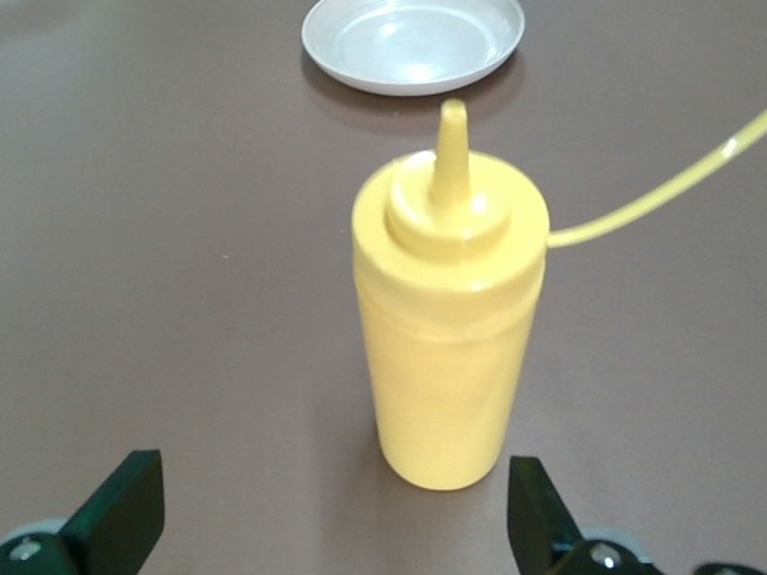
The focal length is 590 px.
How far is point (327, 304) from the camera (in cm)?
36.0
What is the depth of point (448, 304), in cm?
16.5
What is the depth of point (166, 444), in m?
0.310
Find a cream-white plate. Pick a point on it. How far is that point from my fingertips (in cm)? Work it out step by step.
Where the fingertips would meet: pixel (340, 469), depth: about 16.4 cm
Cream-white plate: pixel (401, 32), depth: about 54.7 cm
Forward = object depth - fingertip depth = 54.7 - 16.4 = 38.3 cm
Right of the fingertips: about 3.1 cm
Down from the fingertips: about -26.7 cm
Distance = sqrt(forward^2 + right^2 + down^2) = sqrt(38.3^2 + 3.1^2 + (-26.7)^2) = 46.8 cm
